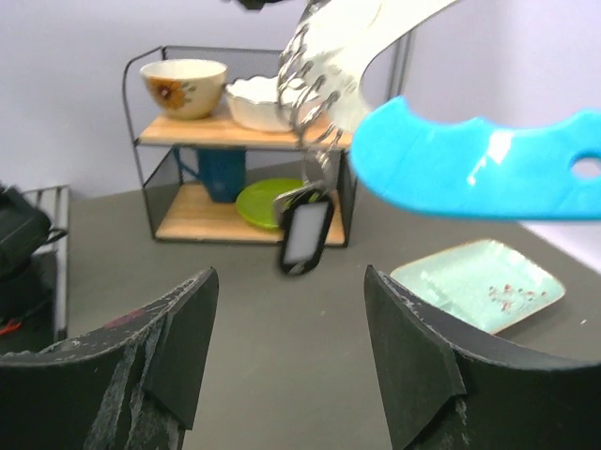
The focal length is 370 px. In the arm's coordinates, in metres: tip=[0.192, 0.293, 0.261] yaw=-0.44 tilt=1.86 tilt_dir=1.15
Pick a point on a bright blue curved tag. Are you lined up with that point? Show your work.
Bright blue curved tag: pixel (479, 169)
Going straight down, the gripper lands at: (291, 277)
Offset right in the picture ~ 0.044 m
Offset up in the picture ~ -0.031 m (as if seen from straight overhead; perspective puts the point's pixel above the landing spot)
Picture right, in the arm's axes = (cos(yaw), sin(yaw)) = (cos(-0.44), sin(-0.44)) = (0.905, -0.426)
Picture up, in the arm's axes = (-sin(yaw), cos(yaw)) = (0.426, 0.905)
Move = offset right * picture right + offset up * picture up = 0.044 * (0.905, -0.426) + (-0.031) * (0.426, 0.905) = (0.027, -0.047) m
Goal = tip + move = (0.192, 0.293) + (0.027, -0.047) = (0.219, 0.246) m
Length of the move = sqrt(0.027**2 + (-0.047)**2) = 0.054 m
Lined up (within 0.02 m)? 0.054 >= 0.02, so no
